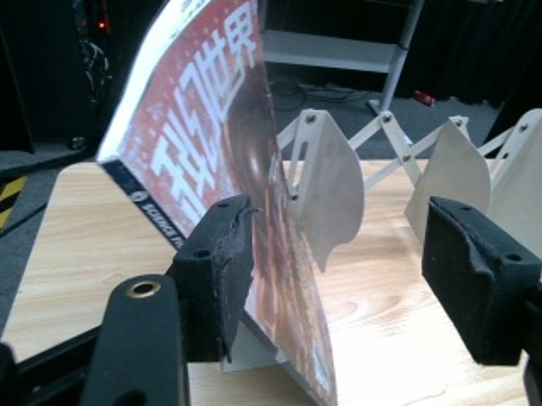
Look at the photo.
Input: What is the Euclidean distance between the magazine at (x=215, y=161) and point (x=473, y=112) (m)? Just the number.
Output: 2.51
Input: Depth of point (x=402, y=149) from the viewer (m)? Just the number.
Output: 0.36
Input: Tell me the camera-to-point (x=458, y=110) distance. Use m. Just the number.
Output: 2.23
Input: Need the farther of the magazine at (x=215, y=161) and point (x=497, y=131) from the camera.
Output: point (x=497, y=131)
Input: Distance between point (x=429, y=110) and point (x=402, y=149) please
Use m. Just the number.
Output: 2.06
